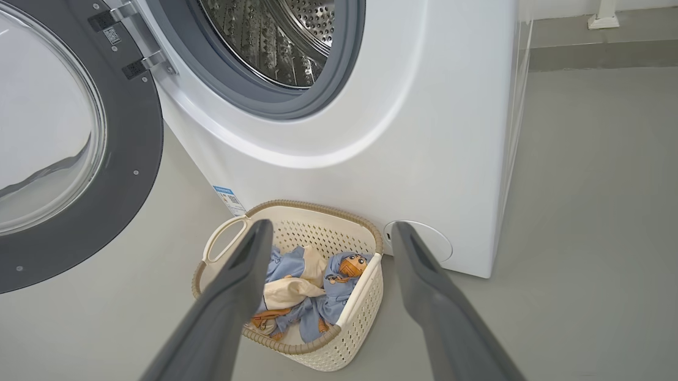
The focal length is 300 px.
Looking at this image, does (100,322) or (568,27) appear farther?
(568,27)

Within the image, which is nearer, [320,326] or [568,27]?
[320,326]

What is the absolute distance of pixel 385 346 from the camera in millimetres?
446

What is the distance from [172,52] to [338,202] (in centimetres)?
34.5

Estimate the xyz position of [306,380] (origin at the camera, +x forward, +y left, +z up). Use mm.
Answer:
(439, 48, -275)

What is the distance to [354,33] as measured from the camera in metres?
0.294

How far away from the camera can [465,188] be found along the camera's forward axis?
0.354 meters

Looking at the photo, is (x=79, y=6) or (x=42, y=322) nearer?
(x=79, y=6)

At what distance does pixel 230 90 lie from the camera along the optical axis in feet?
1.430

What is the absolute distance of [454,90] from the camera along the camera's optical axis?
27.8 cm

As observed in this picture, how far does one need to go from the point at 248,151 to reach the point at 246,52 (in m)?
0.171

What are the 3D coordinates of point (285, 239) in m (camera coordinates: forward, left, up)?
(0.590, 0.106, -0.097)

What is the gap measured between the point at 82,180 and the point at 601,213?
821 millimetres

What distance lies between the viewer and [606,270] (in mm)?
439

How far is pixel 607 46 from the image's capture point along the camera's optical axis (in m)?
0.722

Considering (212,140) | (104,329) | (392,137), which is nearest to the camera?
(392,137)

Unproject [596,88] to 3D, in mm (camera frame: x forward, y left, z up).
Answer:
(728, -617, 245)

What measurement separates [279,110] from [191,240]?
1.614 feet

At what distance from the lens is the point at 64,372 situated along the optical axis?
54.2 centimetres

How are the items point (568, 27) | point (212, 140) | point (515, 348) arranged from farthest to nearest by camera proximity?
1. point (568, 27)
2. point (212, 140)
3. point (515, 348)

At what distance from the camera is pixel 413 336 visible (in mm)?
447

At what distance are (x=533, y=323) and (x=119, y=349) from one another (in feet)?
2.334

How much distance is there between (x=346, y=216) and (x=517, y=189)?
0.339m
